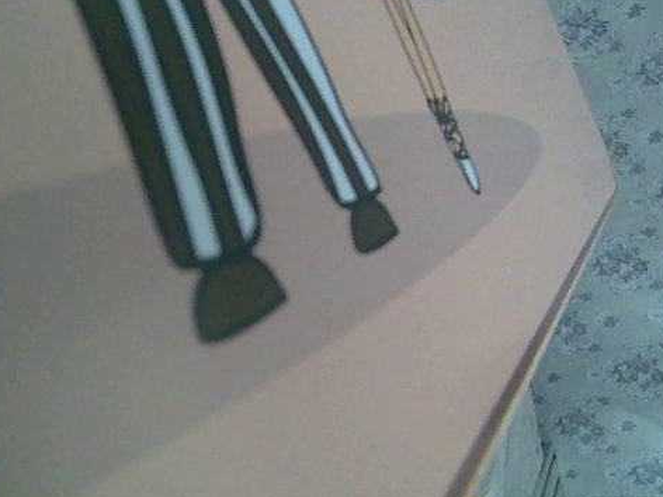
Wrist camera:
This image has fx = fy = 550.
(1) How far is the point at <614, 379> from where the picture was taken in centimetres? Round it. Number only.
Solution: 58
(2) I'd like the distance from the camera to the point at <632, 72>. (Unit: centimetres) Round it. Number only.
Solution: 53
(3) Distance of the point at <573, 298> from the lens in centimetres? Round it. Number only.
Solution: 59
